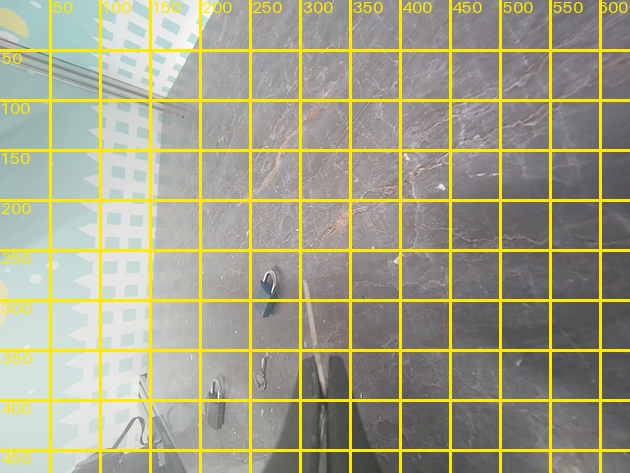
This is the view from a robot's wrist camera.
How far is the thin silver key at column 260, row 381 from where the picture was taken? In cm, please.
27.8
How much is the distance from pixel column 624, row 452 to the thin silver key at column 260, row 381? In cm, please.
25.7
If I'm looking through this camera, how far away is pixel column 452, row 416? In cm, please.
13.7
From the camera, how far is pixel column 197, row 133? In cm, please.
48.4
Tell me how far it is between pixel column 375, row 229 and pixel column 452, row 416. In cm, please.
10.5
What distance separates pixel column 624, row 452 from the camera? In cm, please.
9.3
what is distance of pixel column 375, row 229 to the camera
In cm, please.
17.8
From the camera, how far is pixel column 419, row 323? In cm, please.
15.2
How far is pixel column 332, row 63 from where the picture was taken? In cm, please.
21.8
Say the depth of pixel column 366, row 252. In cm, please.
18.3
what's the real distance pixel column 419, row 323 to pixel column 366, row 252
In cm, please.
5.4
